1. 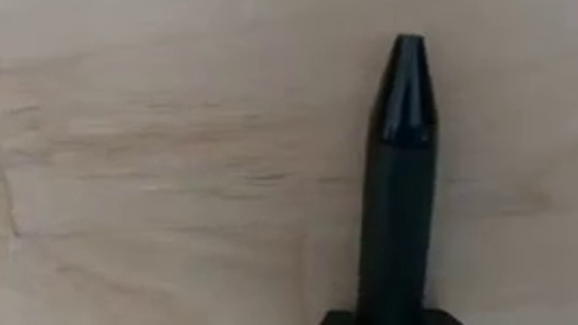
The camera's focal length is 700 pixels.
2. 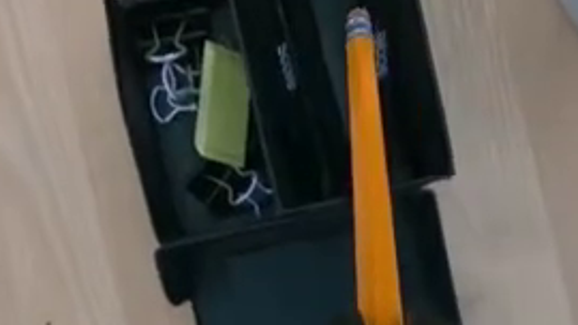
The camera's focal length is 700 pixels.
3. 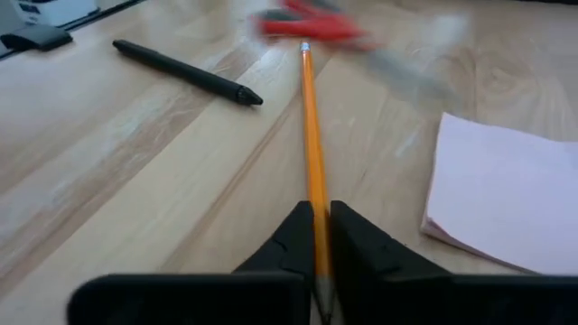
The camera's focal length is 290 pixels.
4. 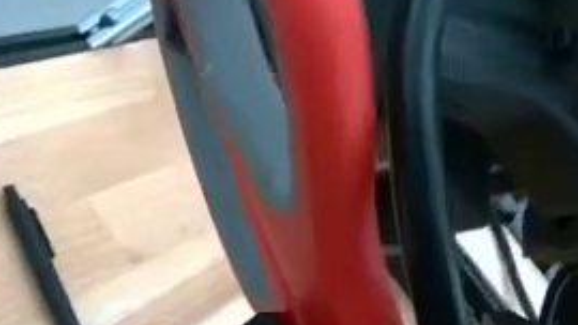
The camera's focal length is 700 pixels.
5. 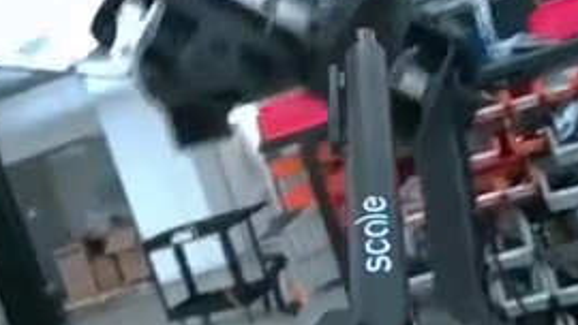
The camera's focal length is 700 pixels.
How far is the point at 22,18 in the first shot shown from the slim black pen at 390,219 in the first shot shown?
Roughly 5.9 cm.
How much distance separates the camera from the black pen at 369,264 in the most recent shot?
Looks like 10.1 cm.
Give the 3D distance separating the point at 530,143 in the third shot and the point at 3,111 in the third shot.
19.6 cm
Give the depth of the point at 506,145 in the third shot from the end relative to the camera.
9.4 cm or so.
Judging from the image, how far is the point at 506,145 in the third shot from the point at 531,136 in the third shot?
Around 1.0 cm, point to point.
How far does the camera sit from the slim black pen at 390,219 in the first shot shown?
Roughly 9.2 cm.
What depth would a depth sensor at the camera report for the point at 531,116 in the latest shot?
206.2 cm, roughly.
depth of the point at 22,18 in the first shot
10.1 cm from the camera.
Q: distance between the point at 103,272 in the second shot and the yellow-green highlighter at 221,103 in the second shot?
About 9.3 cm.
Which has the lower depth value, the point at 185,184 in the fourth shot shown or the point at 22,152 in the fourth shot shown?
The point at 22,152 in the fourth shot shown.
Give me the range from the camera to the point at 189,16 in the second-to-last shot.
The depth is 10.1 cm.
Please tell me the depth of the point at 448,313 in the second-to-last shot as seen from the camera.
Approximately 8.9 cm.
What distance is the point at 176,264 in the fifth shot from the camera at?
Maybe 506.5 cm.
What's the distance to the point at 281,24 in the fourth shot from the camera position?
8.3 cm, roughly.
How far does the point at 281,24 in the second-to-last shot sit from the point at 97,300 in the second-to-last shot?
Roughly 29.5 cm in a straight line.
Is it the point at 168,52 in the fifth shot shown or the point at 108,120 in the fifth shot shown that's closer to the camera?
The point at 168,52 in the fifth shot shown is nearer.
